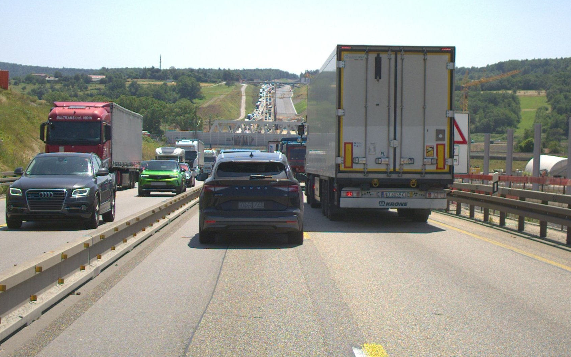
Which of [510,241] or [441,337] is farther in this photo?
[510,241]

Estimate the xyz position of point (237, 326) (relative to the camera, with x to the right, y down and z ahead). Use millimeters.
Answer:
(-432, 1313, 10300)

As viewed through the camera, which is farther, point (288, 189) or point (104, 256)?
point (288, 189)

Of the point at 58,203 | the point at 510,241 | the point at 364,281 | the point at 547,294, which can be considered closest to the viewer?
the point at 547,294

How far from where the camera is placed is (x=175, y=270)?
15174 mm

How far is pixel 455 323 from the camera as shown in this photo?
1071 cm

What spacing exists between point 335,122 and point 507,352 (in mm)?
20537

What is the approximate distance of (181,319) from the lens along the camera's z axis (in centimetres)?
1071

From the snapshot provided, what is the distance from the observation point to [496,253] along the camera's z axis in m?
18.7

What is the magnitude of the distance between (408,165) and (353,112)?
1.64 meters

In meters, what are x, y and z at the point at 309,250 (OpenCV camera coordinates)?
(0.39, 1.16, 18.78)

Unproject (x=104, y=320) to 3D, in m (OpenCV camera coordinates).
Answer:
(-1.66, 1.29, 10.57)

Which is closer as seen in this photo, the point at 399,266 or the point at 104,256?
the point at 104,256

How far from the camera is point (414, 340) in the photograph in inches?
379

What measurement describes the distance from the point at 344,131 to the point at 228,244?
6.02m

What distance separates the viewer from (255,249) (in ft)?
61.7

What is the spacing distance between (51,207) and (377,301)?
13.4 m

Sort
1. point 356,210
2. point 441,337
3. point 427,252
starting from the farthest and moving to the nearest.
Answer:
1. point 356,210
2. point 427,252
3. point 441,337

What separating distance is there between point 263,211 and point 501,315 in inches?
316

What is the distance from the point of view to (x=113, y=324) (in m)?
10.3

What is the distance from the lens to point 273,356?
8.79 metres

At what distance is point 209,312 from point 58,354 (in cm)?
255

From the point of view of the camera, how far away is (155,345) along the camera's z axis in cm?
915
